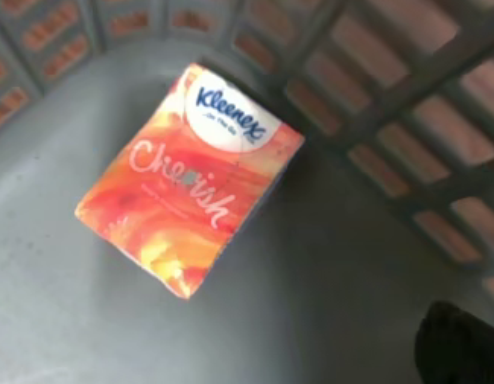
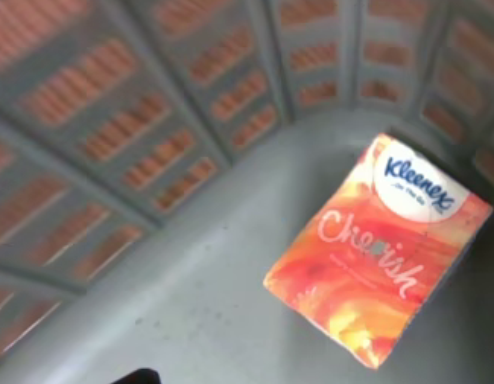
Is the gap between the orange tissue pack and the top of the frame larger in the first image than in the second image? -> No.
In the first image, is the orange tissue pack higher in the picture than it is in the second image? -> Yes.
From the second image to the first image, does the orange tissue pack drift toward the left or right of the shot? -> Left.
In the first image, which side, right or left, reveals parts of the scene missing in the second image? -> Right.
